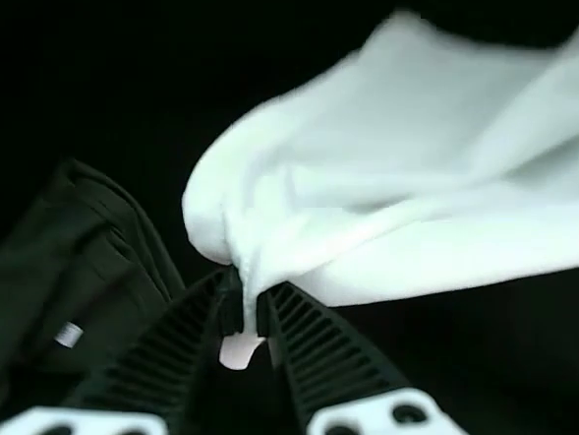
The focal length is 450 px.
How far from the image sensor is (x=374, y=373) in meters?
0.089

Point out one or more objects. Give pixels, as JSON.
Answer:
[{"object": "white shirt", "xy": [403, 183]}, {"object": "dark shirt", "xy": [70, 282]}]

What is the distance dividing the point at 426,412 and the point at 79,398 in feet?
0.199

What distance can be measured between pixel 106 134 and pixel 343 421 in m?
0.279

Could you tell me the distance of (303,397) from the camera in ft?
0.273

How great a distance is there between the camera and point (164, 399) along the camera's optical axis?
82 millimetres

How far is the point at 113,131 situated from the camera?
0.993ft

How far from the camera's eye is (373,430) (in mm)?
72

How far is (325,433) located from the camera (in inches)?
2.89

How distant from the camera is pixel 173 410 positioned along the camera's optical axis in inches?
3.10

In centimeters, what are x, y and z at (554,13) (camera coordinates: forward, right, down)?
(26.6, 15.7, -12.1)

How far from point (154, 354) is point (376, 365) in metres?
0.045

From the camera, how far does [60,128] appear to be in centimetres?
30.4

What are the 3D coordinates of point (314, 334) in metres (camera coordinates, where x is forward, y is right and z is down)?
(0.103, 0.006, 0.027)
